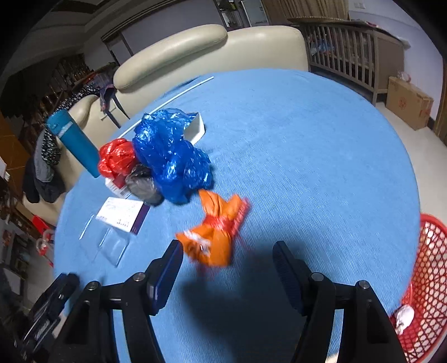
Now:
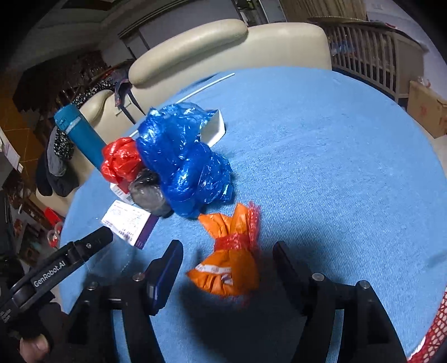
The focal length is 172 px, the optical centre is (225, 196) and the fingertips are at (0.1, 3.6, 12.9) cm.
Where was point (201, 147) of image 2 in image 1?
[185, 143]
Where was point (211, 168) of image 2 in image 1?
[193, 160]
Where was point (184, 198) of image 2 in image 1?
[173, 184]
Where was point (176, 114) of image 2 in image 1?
[164, 118]
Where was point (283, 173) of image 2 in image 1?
[254, 163]
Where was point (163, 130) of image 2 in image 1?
[156, 131]
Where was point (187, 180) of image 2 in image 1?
[175, 169]
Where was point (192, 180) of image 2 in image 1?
[179, 169]
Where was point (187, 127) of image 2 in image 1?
[174, 128]
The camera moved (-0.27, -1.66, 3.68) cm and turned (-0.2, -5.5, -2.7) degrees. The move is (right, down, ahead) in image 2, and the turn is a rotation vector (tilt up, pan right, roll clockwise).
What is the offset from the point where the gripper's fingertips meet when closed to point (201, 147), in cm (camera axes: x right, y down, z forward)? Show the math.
Match in image 1: (185, 143)
Lens distortion: small
With the camera's turn undone = (185, 143) rotated by (0.2, 5.5, 2.7) degrees = (205, 142)
Shift in y = 142 − 147 = -5 px, too small to triangulate
Depth ≈ 14.5 cm
Right of the camera ≈ -2.1 cm
Down from the camera ≈ -4.3 cm
From the fingertips = (right, down, depth) − fingertips = (-2.1, -4.3, 14.5) − (0.1, 3.6, 12.9) = (-2.2, -7.9, 1.6) cm
Would the fingertips close on that exact spot? no
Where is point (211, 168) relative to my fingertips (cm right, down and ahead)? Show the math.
Match in image 1: (193, 160)
Lens distortion: small
With the camera's turn undone = (193, 160) rotated by (0.2, 5.5, 2.7) degrees = (212, 159)
Shift in y = 159 − 168 = -9 px, too small to triangulate
Depth ≈ 14.5 cm
Right of the camera = (x − centre x) × depth / focal length = (211 − 225) × 14.5 / 172 = -1.2 cm
Down from the camera = (y − centre y) × depth / focal length = (168 − 196) × 14.5 / 172 = -2.4 cm
From the fingertips = (right, down, depth) − fingertips = (-1.2, -2.4, 14.5) − (0.1, 3.6, 12.9) = (-1.3, -6.0, 1.6) cm
Would the fingertips close on that exact spot? no
